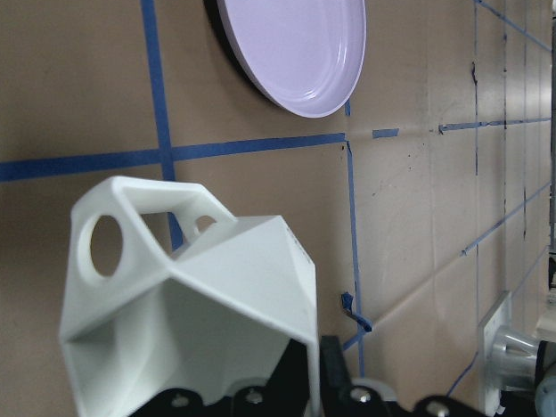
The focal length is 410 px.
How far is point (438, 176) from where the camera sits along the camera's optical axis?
2.191 feet

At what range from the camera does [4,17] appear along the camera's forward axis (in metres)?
0.21

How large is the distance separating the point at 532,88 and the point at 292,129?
112.0 cm

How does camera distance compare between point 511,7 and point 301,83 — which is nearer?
point 301,83

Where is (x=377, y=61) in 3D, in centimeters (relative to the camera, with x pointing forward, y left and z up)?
(49.8, -12.0, 17.9)

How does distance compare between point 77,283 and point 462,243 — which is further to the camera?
point 462,243

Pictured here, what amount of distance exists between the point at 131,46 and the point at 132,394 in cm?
20.4

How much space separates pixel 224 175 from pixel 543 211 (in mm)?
1493

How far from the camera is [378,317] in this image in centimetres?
53.4

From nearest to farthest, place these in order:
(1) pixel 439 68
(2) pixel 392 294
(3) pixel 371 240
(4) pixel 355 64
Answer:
(4) pixel 355 64 < (3) pixel 371 240 < (2) pixel 392 294 < (1) pixel 439 68

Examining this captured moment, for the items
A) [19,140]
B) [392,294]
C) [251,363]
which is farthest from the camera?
[392,294]

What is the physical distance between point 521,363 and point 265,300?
0.97 meters

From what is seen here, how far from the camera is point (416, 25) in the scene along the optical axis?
1.892 ft

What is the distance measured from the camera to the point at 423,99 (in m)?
0.61

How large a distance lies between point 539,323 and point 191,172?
1.60 m

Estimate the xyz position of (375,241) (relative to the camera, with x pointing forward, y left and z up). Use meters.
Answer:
(0.518, -0.123, -0.042)

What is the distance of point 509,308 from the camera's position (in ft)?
3.45

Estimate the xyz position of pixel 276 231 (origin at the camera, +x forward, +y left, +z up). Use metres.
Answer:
(0.206, 0.001, -0.011)

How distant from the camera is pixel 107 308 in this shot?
0.14 metres

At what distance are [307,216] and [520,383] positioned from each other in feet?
2.63

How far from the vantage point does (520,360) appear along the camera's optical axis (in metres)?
0.90

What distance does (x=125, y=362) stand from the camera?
165mm

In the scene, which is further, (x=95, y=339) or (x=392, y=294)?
(x=392, y=294)
